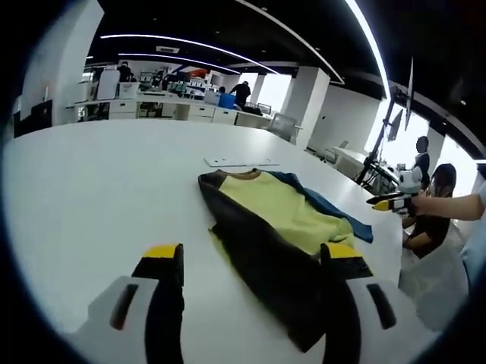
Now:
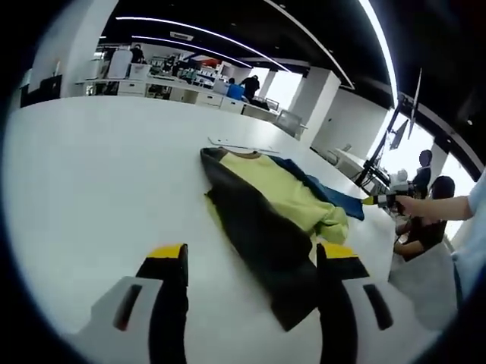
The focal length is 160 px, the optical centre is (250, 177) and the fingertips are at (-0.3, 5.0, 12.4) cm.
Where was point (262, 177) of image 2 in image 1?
[264, 199]
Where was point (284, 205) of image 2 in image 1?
[290, 230]
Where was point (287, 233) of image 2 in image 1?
[297, 264]
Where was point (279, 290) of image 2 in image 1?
[294, 320]
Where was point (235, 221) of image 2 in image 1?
[244, 258]
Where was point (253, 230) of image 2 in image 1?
[262, 265]
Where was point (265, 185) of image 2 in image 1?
[268, 208]
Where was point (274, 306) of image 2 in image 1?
[291, 334]
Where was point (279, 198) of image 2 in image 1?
[285, 221]
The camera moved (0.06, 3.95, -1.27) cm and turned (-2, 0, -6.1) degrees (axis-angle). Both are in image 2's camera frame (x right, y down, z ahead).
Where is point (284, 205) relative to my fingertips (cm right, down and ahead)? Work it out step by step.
Same point in image 1: (290, 230)
Lens distortion: too large to triangulate
Estimated depth: about 27.3 cm
Right of the camera: about 5.9 cm
Down from the camera: about 5.0 cm
From the fingertips = (right, down, depth) - fingertips = (5.9, 5.0, 27.3) - (-0.3, 5.0, 12.4) = (6.2, 0.0, 14.9) cm
If I closed now, would that point be between the fingertips? no
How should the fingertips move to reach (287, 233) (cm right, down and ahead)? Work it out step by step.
Same point in image 1: (297, 264)
Lens distortion: too large to triangulate
Estimated depth: about 19.9 cm
Right of the camera: about 4.9 cm
Down from the camera: about 7.5 cm
From the fingertips = (right, down, depth) - fingertips = (4.9, 7.5, 19.9) - (-0.3, 5.0, 12.4) = (5.2, 2.5, 7.5) cm
If I closed now, would that point be between the fingertips? no
